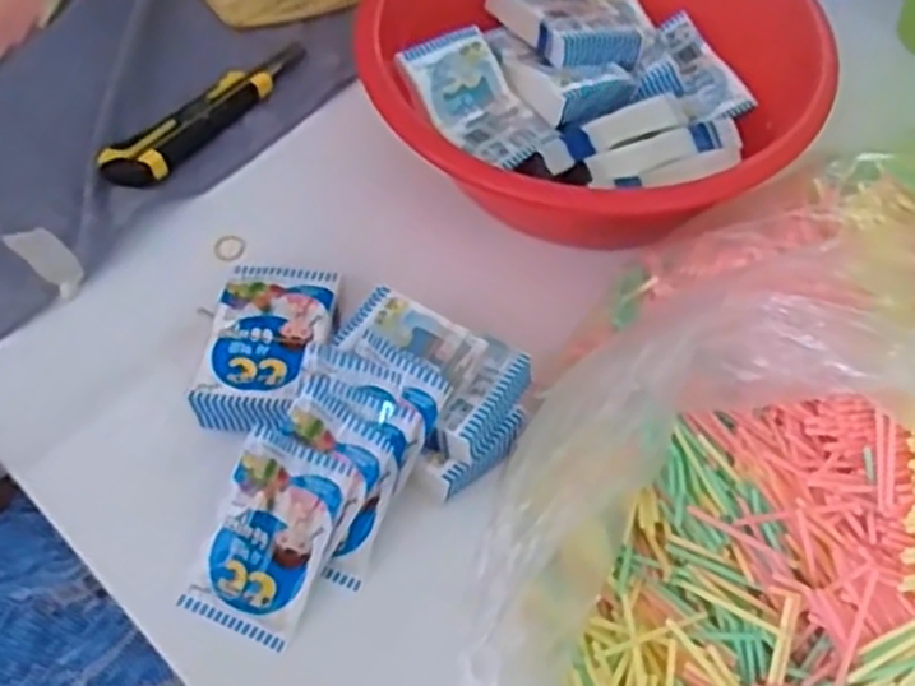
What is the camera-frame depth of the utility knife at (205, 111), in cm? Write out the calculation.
Edges: (102, 178), (306, 52)
Physical size across the line of sight ≈ 17.0 cm
Apparent size = sqrt((306 - 102)^2 + (178 - 52)^2) = 240 px
Focal length ≈ 930 px
Distance = focal length * physical size / apparent size = 930 * 17.0 / 240 = 65.9 cm
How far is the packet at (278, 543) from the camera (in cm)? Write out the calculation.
Edges: (310, 450), (229, 630)
Physical size across the line of sight ≈ 10.4 cm
Apparent size = sqrt((310 - 229)^2 + (630 - 450)^2) = 197 px
Distance = focal length * physical size / apparent size = 930 * 10.4 / 197 = 49.1 cm
